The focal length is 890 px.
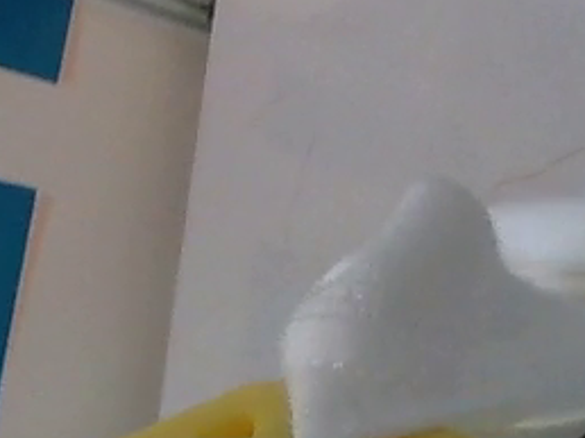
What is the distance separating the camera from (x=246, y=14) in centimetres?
84.7

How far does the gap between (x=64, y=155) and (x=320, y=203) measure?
31.7cm

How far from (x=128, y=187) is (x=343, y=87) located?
310 mm

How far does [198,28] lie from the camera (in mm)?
969

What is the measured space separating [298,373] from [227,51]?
804 millimetres

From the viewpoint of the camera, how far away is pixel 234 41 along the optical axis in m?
0.855

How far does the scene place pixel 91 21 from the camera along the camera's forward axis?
908 millimetres

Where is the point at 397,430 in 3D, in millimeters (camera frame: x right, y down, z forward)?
(9, 18, 81)

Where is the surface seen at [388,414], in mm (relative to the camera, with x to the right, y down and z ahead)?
(8, 17, 81)

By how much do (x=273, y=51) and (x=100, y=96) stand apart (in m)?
0.214

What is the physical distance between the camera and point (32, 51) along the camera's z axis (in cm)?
87.0

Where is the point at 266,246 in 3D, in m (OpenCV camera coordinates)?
(-0.021, 0.020, 0.729)

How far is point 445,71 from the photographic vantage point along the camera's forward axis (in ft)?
1.913

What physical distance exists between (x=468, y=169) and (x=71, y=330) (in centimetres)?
45.6

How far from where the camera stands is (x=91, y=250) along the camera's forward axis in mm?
873

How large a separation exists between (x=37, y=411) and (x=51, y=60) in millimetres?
334

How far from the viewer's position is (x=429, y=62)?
601mm

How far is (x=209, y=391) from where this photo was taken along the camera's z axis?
2.485ft
